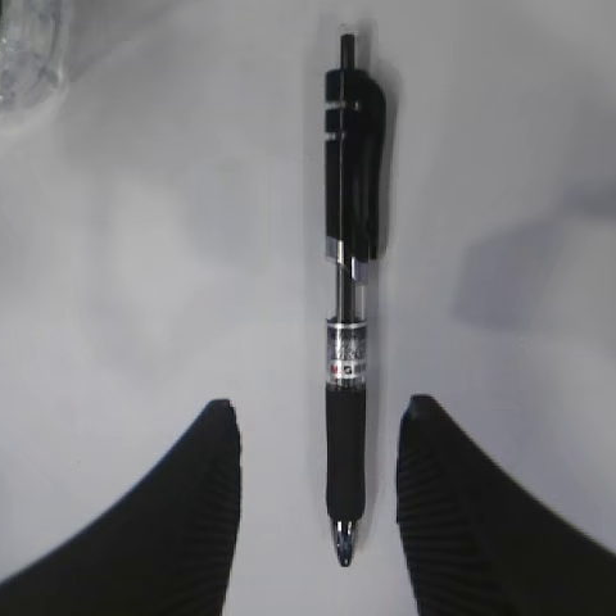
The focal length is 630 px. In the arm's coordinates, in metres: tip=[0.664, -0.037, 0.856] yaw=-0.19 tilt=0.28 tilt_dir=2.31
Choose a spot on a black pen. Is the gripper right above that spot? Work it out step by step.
Black pen: pixel (347, 322)
Where the gripper would land: (355, 325)
Gap right in the picture ≈ -0.003 m
Gap up in the picture ≈ 0.000 m
Picture right, in the arm's axes = (cos(yaw), sin(yaw)) = (cos(-0.19), sin(-0.19)) = (0.982, -0.189)
Picture up, in the arm's axes = (-sin(yaw), cos(yaw)) = (0.189, 0.982)
Move = gap right · picture right + gap up · picture up = -0.003 · (0.982, -0.189) + 0.000 · (0.189, 0.982) = (-0.003, 0.001) m
New position = tip + move = (0.664, -0.037) + (-0.003, 0.001) = (0.661, -0.036) m
Length of the move = √((-0.003)² + 0.001²) = 0.003 m
Lined up (within 0.02 m)? 0.003 < 0.02, so yes
